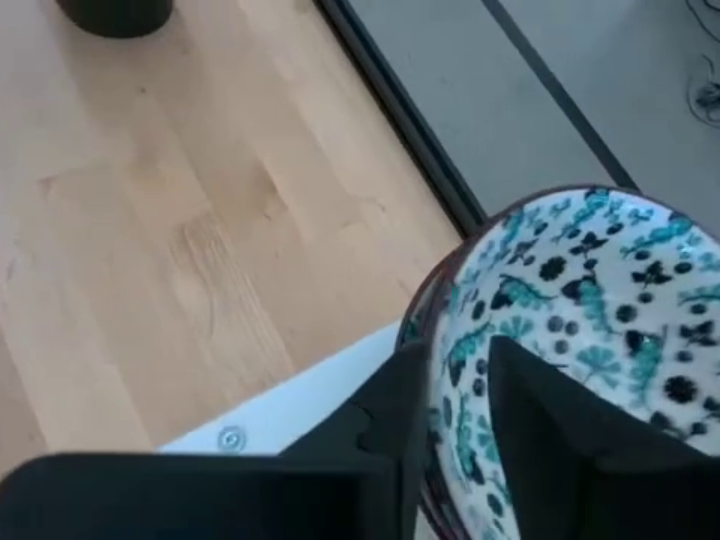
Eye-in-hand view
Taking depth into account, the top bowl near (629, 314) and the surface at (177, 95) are 14 in apart.
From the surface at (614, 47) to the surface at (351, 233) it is 75 in.
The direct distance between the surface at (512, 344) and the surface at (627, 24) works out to 89 in.
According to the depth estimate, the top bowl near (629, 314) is 6 in from the camera.
